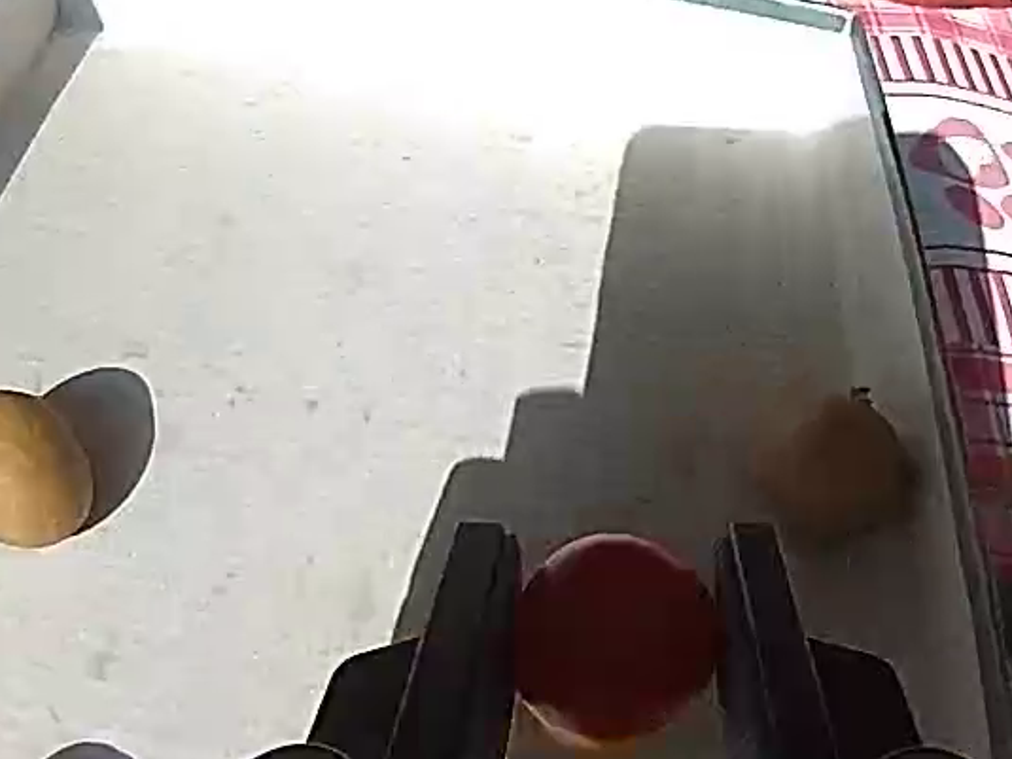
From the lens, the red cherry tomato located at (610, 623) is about 11.1 cm away.
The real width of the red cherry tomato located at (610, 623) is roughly 2.1 cm.
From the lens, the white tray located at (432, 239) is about 24.4 cm away.
